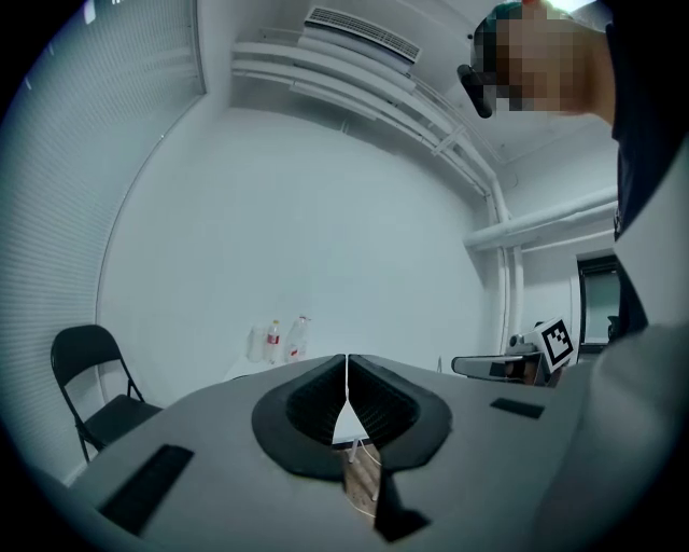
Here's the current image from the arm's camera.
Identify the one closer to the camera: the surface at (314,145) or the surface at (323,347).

the surface at (323,347)

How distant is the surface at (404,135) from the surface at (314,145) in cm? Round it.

Around 125 centimeters, point to point.

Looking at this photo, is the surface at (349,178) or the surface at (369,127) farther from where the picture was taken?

The surface at (369,127) is further.

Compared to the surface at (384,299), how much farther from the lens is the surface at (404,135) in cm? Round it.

By about 41 centimeters.

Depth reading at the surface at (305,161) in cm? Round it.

About 106 centimeters from the camera.

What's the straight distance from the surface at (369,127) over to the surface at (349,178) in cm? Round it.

About 85 centimeters, straight-line.

